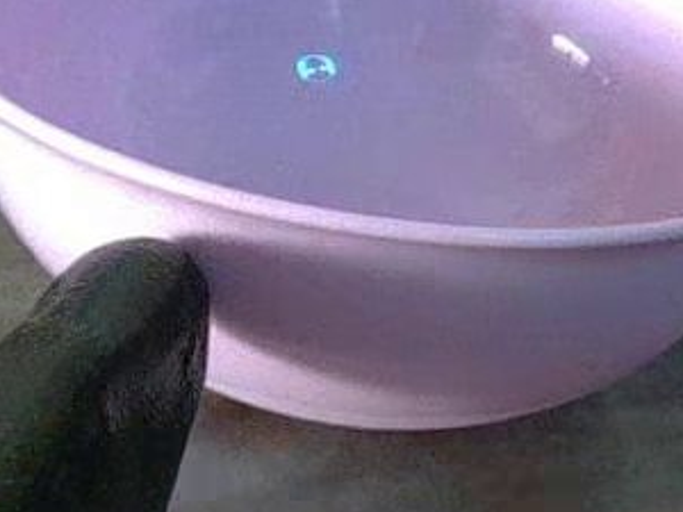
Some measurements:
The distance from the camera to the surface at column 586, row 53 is 19.1 centimetres.
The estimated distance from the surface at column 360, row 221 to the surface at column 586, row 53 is 11.7 centimetres.
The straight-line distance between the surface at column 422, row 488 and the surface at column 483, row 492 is 1.0 centimetres.
